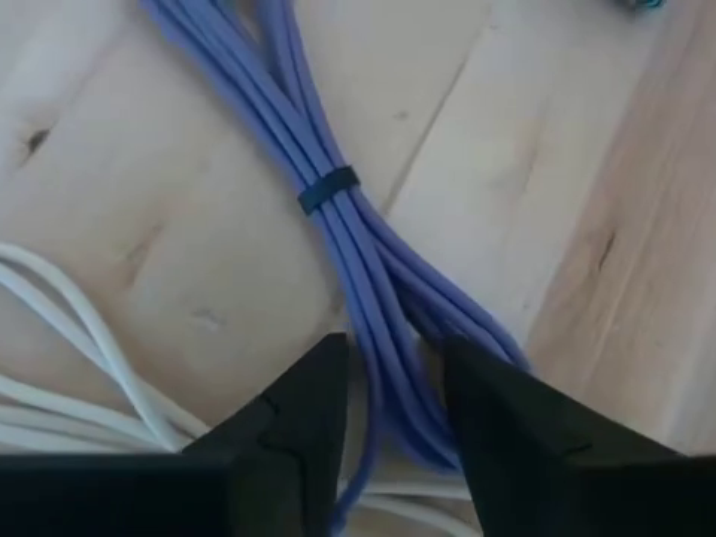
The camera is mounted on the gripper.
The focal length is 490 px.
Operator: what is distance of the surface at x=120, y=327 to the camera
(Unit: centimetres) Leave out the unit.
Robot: 9.8
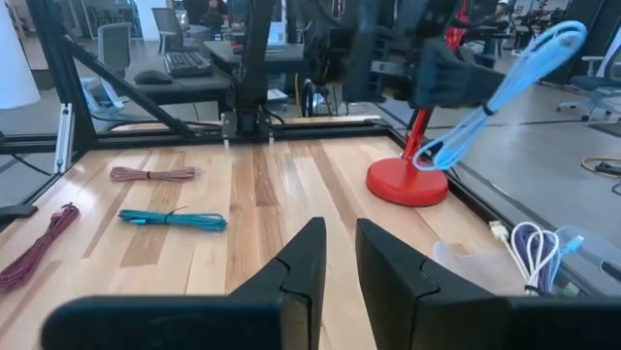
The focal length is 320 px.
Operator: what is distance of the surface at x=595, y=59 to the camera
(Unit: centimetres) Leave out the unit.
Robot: 422.4
